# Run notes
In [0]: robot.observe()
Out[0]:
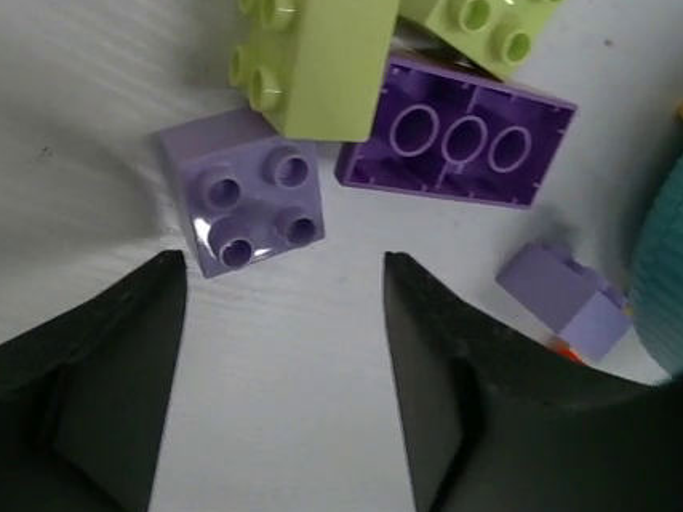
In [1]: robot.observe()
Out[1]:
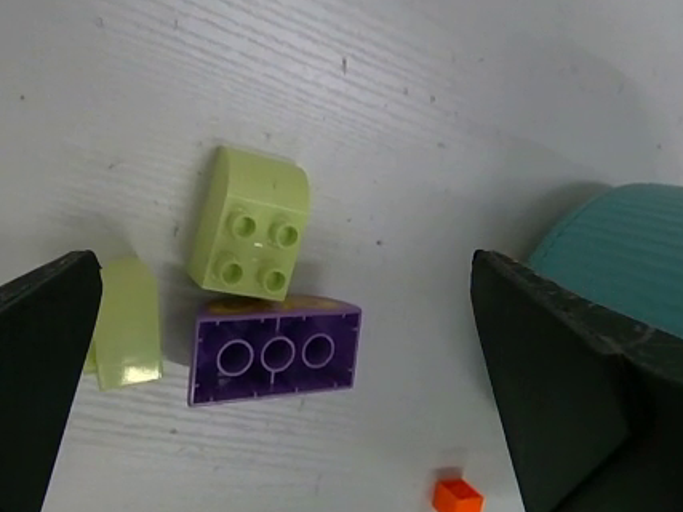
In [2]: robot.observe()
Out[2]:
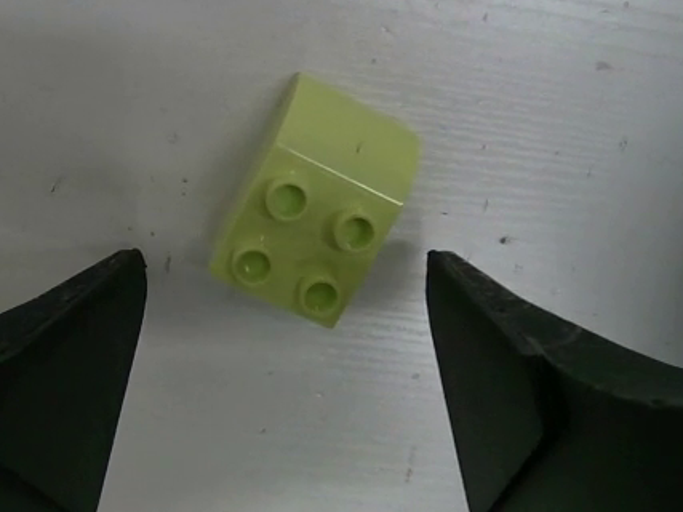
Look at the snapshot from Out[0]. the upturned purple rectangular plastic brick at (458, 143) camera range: 15.9 cm
